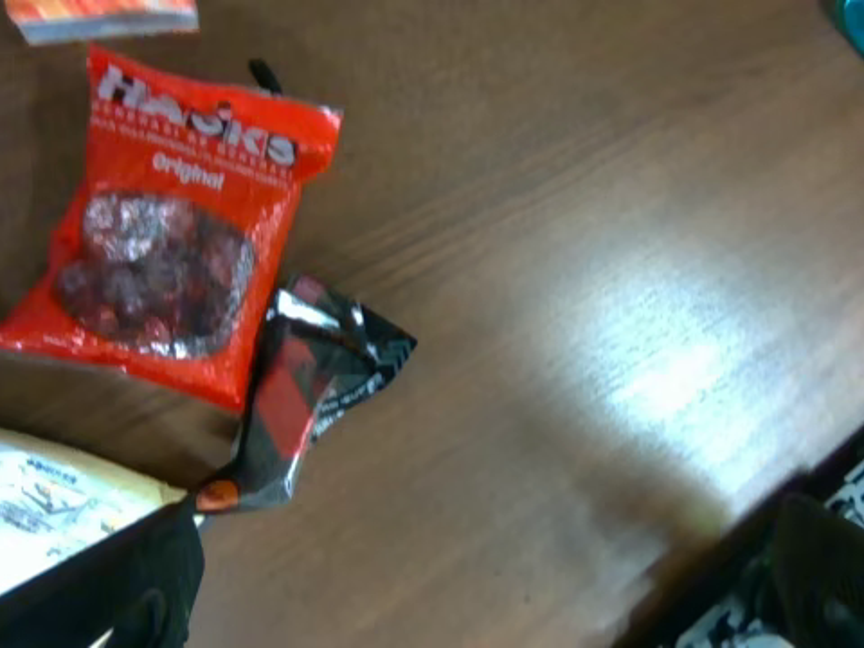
To center the gripper on the red snack packet at x=148, y=303, go left or right?
To grasp the red snack packet at x=148, y=303, the jaws have to slide left.
Please estimate how far the red snack packet at x=148, y=303 lies ahead of the gripper tips along its pointing axis.
The red snack packet at x=148, y=303 lies ahead of the gripper tips, along the gripper axis, by 0.183 meters.
